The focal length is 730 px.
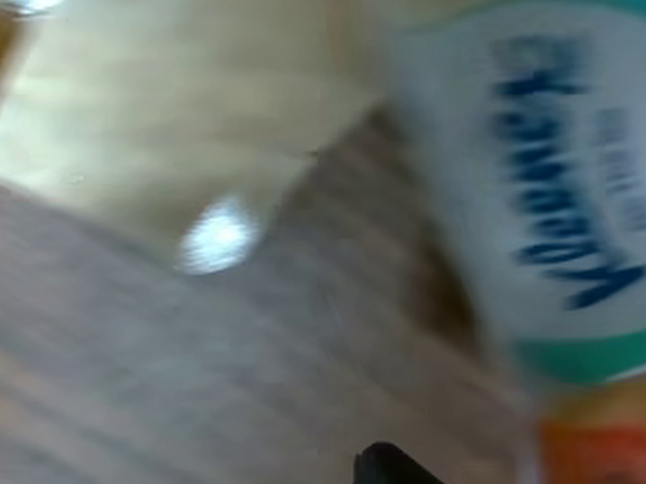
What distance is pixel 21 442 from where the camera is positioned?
0.138m

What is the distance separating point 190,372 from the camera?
12.6 cm

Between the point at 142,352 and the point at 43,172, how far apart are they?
0.039 metres

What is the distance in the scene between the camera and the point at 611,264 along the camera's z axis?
76 millimetres

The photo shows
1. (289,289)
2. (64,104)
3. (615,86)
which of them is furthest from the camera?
(289,289)

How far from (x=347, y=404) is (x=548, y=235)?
0.058 m

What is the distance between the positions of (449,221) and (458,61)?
0.063ft

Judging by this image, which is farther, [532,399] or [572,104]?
[532,399]

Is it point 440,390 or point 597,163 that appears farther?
point 440,390

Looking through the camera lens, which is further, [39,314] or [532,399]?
[39,314]

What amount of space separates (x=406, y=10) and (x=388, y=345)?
0.062 metres

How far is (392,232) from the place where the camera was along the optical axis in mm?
110

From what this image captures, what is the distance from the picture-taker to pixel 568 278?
0.257 feet

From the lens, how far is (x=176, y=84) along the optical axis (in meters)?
0.088

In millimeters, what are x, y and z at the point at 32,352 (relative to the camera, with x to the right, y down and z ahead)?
(-53, 21, 128)

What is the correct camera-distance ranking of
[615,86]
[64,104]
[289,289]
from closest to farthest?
[615,86] < [64,104] < [289,289]

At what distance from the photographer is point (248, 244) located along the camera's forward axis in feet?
0.372

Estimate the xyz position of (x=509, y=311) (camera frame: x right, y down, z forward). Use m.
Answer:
(0.019, 0.007, 0.083)

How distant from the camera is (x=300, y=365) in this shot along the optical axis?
0.402 feet

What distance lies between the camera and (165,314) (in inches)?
4.77

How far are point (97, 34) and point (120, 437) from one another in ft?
0.272

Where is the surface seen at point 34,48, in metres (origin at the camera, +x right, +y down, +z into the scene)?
(-0.033, -0.023, 0.080)
